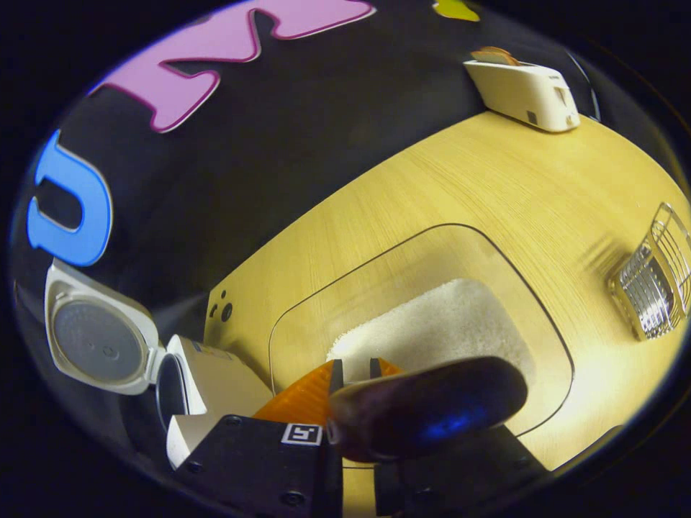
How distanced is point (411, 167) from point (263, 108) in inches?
11.30

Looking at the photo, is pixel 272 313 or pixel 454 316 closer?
pixel 454 316

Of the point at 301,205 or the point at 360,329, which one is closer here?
the point at 360,329

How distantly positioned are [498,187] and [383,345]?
29.1cm

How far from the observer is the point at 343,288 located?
13.30 inches

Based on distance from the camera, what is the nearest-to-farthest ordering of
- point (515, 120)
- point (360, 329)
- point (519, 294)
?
point (519, 294) → point (360, 329) → point (515, 120)

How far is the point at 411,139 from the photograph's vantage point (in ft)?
1.292

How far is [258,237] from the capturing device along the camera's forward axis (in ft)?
1.609

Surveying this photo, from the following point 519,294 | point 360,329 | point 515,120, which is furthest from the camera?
point 515,120

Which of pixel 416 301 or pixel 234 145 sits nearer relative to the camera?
pixel 416 301

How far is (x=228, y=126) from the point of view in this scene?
0.821 ft

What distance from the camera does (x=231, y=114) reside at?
23.5 cm

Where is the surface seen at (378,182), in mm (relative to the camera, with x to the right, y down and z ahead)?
(65, -169, 425)

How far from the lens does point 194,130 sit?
0.740ft

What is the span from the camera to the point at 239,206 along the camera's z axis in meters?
0.392

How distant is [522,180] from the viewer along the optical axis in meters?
0.245

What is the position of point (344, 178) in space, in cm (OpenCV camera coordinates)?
(-0.2, -18.1, 43.5)

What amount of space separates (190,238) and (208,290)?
0.256 metres

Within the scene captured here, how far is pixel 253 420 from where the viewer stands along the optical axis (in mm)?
64

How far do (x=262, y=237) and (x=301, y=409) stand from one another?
464 millimetres

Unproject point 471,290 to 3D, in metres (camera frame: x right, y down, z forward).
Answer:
(0.131, 0.036, 0.215)

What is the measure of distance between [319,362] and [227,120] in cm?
40.5

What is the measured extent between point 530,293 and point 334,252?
30.2cm
